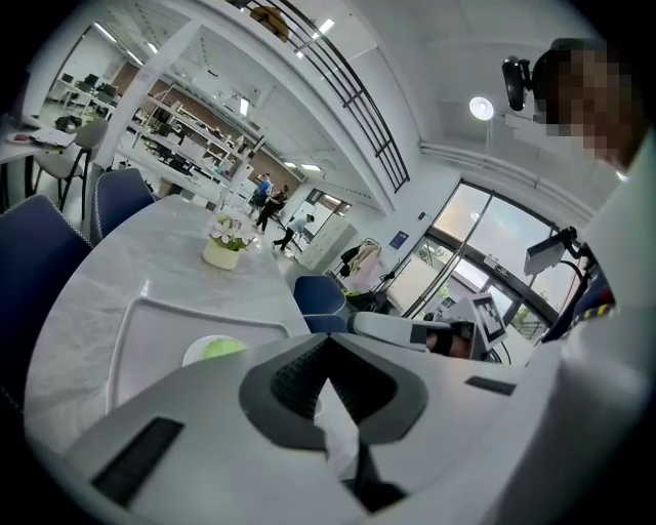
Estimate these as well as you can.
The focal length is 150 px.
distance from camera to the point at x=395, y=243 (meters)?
3.439 meters, roughly.
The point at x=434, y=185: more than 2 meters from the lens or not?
Yes
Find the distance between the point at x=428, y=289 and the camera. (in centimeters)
The point at x=428, y=289 sits about 247.0 centimeters away.
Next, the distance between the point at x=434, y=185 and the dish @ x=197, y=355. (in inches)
That's roughly 189.8 inches.
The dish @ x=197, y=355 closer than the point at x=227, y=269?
Yes
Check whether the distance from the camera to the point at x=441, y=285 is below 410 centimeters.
Yes
